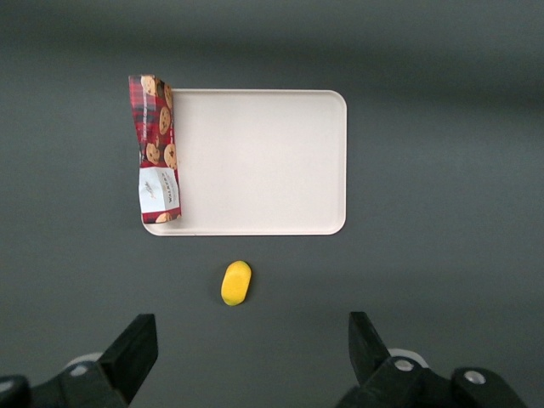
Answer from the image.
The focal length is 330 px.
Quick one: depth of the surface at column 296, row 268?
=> Approximately 601 millimetres
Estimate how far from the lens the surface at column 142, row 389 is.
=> Approximately 603 millimetres
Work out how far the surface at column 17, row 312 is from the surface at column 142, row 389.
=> Approximately 262 millimetres
